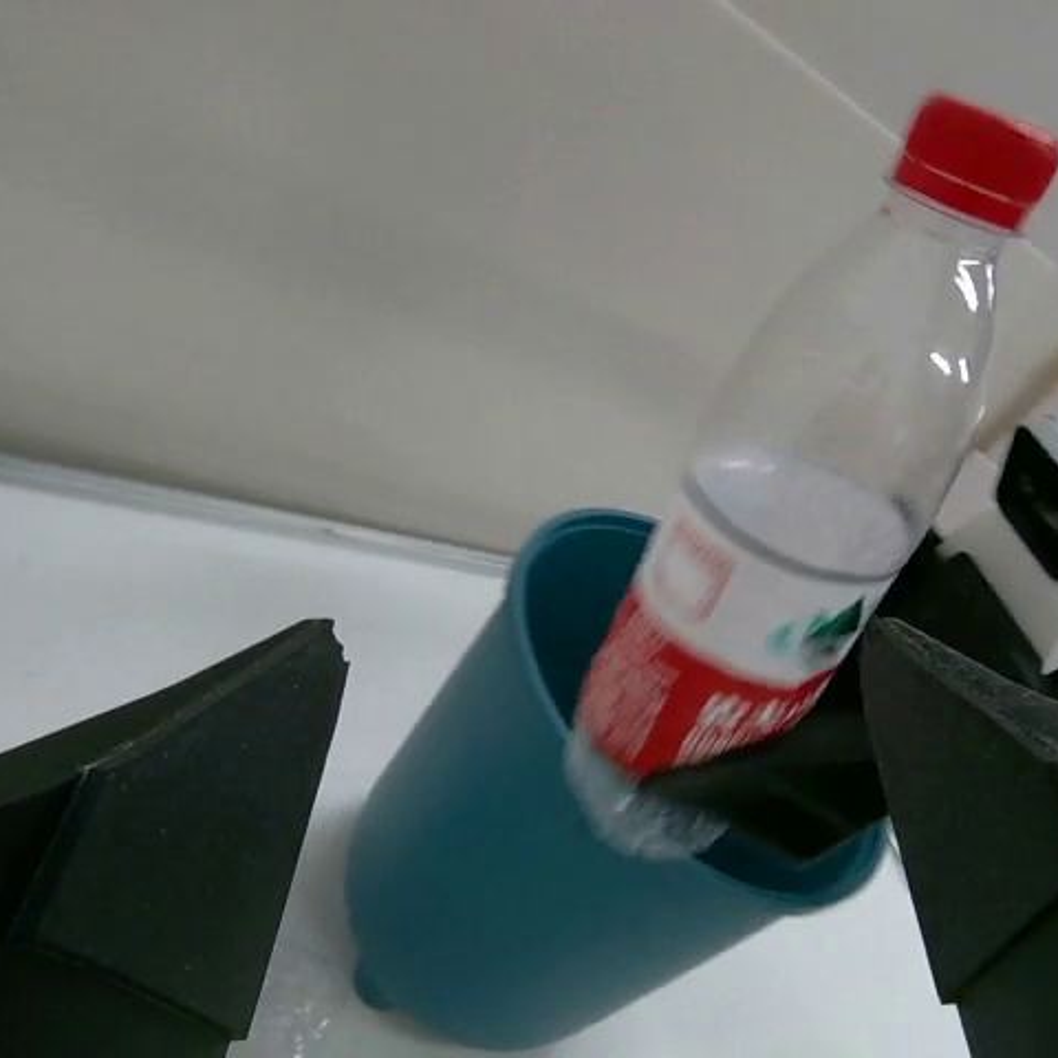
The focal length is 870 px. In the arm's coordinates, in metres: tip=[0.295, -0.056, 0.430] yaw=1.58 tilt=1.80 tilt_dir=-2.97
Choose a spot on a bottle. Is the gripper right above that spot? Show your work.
Bottle: at (834, 439)
Going straight down, the gripper lands: below the image
Error right in the image ≈ 0.047 m
Error up in the image ≈ 0.075 m
Image right, in the arm's axes = (cos(yaw), sin(yaw)) = (cos(1.58), sin(1.58)) = (-0.009, 1.000)
Image up, in the arm's axes = (-sin(yaw), cos(yaw)) = (-1.000, -0.009)
Move = error right · image right + error up · image up = 0.047 · (-0.009, 1.000) + 0.075 · (-1.000, -0.009) = (-0.075, 0.046) m
New position = tip + move = (0.295, -0.056) + (-0.075, 0.046) = (0.220, -0.010) m
Distance to move = √((-0.075)² + 0.046²) = 0.088 m
Lined up (within 0.02 m)? 0.088 ≥ 0.02, so no
